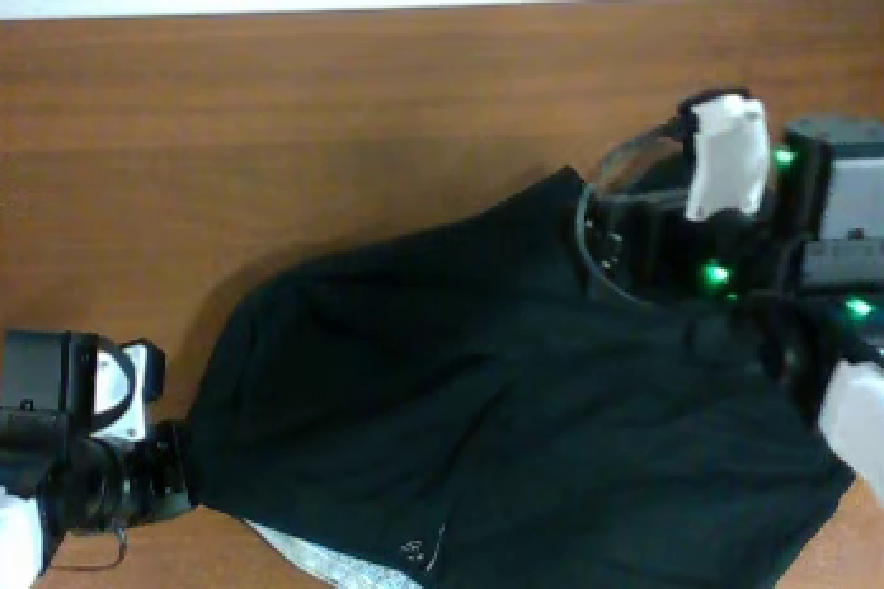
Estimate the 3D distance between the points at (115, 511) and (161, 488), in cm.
4.0
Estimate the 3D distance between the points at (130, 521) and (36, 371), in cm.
15.5
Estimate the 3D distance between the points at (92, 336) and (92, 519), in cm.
11.9
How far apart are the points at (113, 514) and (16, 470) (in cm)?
14.3
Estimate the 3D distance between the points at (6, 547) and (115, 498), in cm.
17.0
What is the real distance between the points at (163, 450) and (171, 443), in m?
0.008
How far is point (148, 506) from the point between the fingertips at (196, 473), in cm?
10.3
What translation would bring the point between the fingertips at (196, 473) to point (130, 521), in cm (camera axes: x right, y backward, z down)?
-3.2, 9.5, 2.4
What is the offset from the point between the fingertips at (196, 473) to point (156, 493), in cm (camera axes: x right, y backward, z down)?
-1.3, 10.2, 0.3
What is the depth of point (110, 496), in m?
0.75
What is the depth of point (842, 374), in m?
0.58
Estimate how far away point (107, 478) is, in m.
0.74
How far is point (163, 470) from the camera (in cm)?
78.8
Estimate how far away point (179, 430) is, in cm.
79.0
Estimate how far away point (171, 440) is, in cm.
78.7
